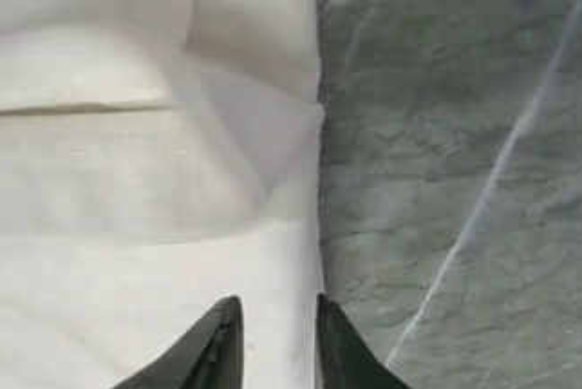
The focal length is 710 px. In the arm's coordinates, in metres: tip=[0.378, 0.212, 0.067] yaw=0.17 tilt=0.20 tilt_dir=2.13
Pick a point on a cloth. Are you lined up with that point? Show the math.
Cloth: at (17, 24)
Spot straight below the gripper: (294, 197)
Gap right in the image ≈ -0.059 m
Gap up in the image ≈ 0.046 m
Image right, in the arm's axes = (cos(yaw), sin(yaw)) = (cos(0.17), sin(0.17)) = (0.986, 0.169)
Image up, in the arm's axes = (-sin(yaw), cos(yaw)) = (-0.169, 0.986)
Move = gap right × image right + gap up × image up = -0.059 × (0.986, 0.169) + 0.046 × (-0.169, 0.986) = (-0.066, 0.035) m
Goal = tip + move = (0.378, 0.212) + (-0.066, 0.035) = (0.312, 0.247) m
Length of the move = √((-0.066)² + 0.035²) = 0.075 m
Lined up (within 0.02 m)? 0.075 ≥ 0.02, so no
